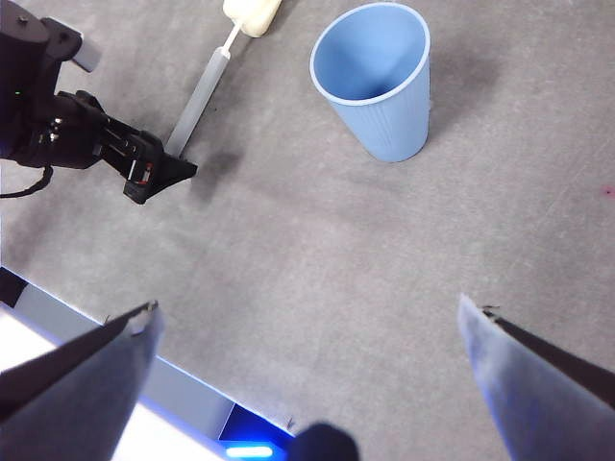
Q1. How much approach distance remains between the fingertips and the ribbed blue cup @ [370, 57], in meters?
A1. Roughly 0.26 meters ahead of the tips.

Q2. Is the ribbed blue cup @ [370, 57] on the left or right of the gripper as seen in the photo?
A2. right

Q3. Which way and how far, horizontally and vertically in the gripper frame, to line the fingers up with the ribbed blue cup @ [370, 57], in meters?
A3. Move 0.04 meters right and 0.08 meters up.

